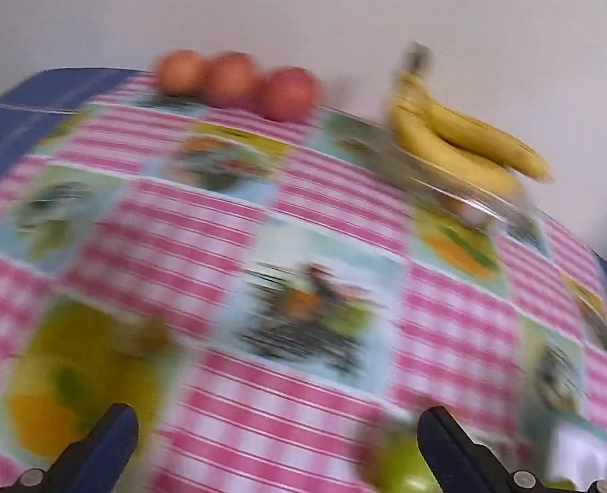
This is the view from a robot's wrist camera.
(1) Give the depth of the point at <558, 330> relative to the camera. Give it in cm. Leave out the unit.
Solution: 26.4
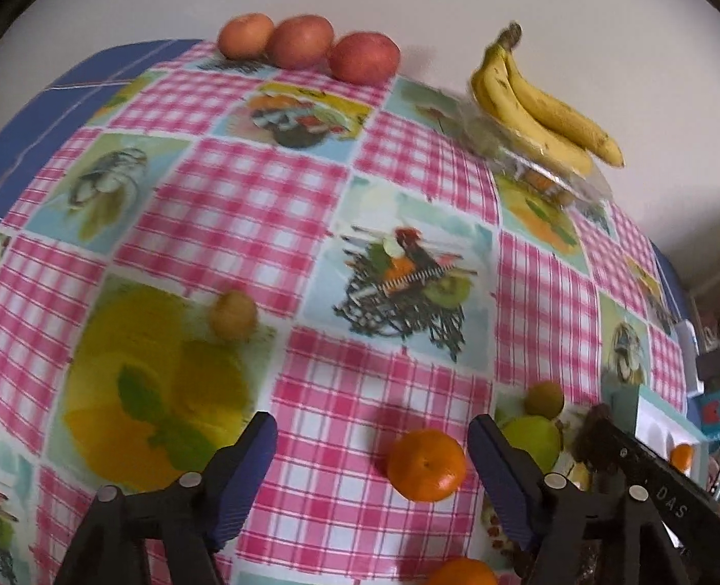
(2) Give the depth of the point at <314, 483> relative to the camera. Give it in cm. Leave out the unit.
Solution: 12.3
